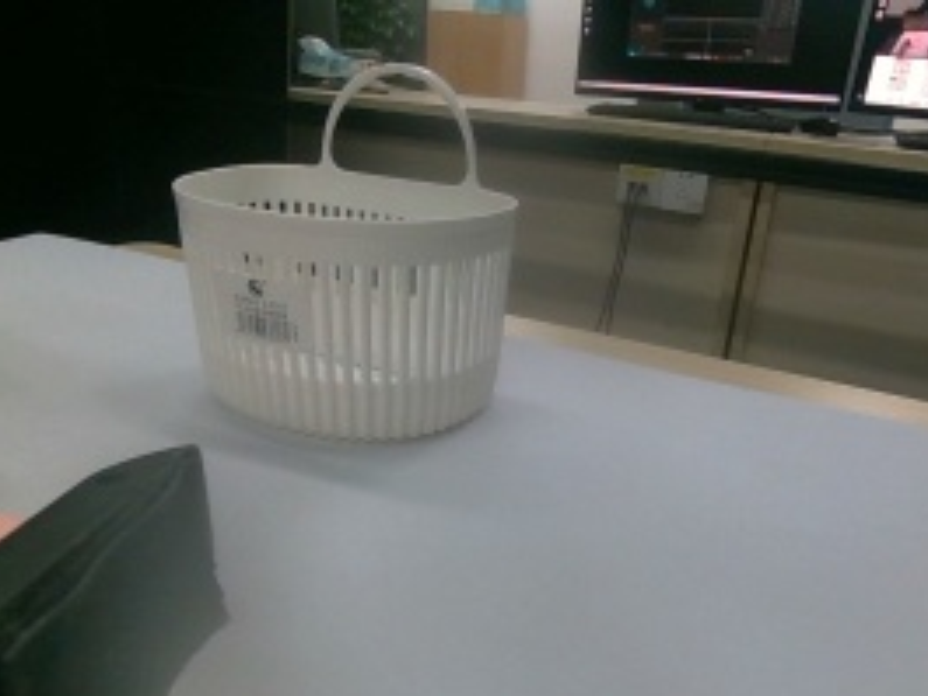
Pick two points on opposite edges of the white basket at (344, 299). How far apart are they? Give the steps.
Physical span ≈ 14.4 cm
Edge pixels: (192, 284), (513, 229)
Apparent span = √((513 − 192)² + (284 − 229)²) = 326 px
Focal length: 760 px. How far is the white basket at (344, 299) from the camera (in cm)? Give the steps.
Distance from the camera = focal length × physical span ÷ apparent span = 760 × 14.4 ÷ 326 = 33.6 cm
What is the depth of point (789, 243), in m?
1.440
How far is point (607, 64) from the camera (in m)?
1.781
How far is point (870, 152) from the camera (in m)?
1.272
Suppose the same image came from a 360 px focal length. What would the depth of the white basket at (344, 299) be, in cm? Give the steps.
Distance from the camera = focal length × physical span ÷ apparent span = 360 × 14.4 ÷ 326 = 15.9 cm
